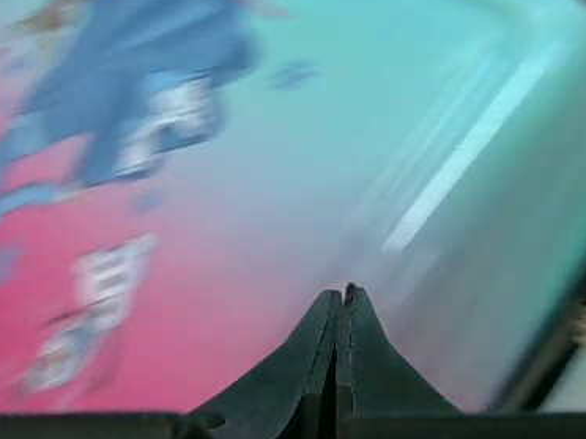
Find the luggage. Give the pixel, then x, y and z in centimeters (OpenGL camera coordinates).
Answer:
(255, 107), at (-1.3, 4.2, -23.5)

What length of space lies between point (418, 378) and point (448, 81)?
0.132 metres

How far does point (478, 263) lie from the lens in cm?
18.8

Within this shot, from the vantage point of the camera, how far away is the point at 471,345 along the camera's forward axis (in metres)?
0.198

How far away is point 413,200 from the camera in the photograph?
0.184 metres

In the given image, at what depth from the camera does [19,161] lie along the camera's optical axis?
296 mm

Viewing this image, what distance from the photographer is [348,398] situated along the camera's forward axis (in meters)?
0.082

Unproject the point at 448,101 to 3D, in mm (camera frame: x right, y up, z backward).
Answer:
(49, 38, -194)

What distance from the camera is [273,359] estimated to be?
101 mm

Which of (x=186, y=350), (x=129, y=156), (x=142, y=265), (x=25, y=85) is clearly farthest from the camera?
(x=25, y=85)

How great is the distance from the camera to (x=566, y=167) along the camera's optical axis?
200 millimetres

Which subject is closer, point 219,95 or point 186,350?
point 186,350

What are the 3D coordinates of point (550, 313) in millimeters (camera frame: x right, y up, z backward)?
(96, -36, -224)

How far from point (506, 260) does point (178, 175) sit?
0.123 m

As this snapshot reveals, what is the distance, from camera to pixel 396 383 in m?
0.087

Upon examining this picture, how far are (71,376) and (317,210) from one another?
0.334ft

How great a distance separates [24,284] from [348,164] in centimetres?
14.0

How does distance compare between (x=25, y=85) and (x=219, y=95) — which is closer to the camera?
(x=219, y=95)
